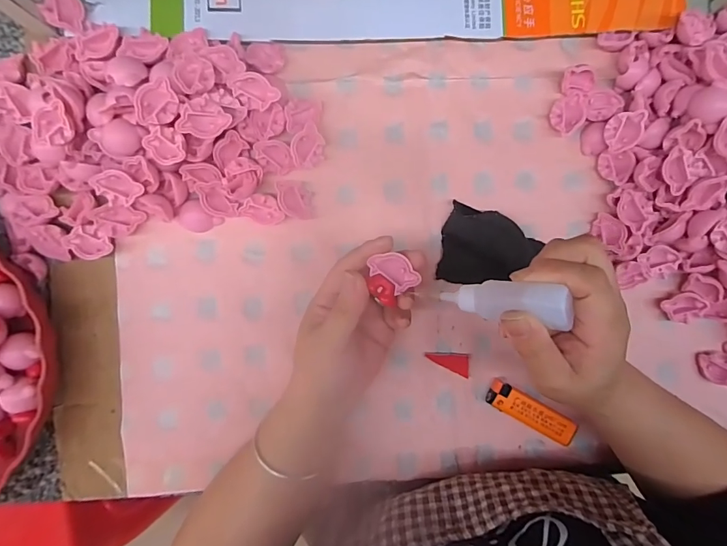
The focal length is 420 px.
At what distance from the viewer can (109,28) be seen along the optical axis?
332 millimetres

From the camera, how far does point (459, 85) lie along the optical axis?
354 millimetres

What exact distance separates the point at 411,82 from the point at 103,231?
282mm

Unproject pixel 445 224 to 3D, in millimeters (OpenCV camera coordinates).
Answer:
(72, -42, 356)

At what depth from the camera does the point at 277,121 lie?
13.56 inches

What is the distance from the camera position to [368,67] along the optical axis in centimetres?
35.5

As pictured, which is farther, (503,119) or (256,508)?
(503,119)

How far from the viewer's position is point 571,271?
0.676 feet

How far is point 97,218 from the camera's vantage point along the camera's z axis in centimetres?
35.1

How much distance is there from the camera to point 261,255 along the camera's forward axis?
1.194 feet

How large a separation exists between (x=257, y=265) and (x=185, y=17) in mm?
206

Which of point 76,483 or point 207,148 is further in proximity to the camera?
point 76,483

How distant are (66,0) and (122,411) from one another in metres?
0.328

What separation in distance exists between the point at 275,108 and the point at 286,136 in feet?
0.075

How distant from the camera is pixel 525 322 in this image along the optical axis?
0.697 feet

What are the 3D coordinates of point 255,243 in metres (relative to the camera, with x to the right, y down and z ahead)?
(-0.090, -0.026, 0.363)

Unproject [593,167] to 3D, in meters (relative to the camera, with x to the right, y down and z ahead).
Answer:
(0.203, -0.093, 0.348)

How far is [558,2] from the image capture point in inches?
13.06

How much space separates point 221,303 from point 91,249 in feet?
0.360

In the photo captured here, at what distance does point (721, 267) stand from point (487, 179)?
8.10 inches
